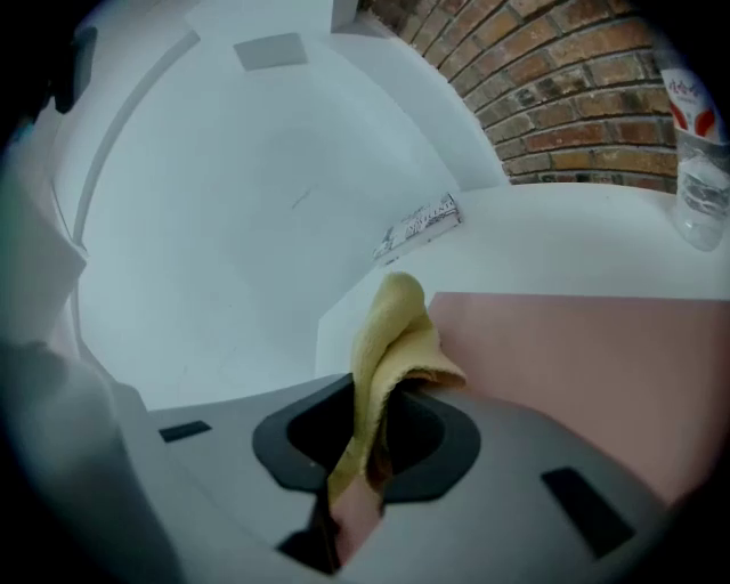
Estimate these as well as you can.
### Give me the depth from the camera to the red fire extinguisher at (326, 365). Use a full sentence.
I don't see the red fire extinguisher anywhere in the frame.

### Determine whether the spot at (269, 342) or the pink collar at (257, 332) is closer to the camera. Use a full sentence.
I can't answer that: there isn't a pink collar in the photo.

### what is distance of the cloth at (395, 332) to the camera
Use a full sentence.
The cloth at (395, 332) sits 9.8 centimetres from the camera.

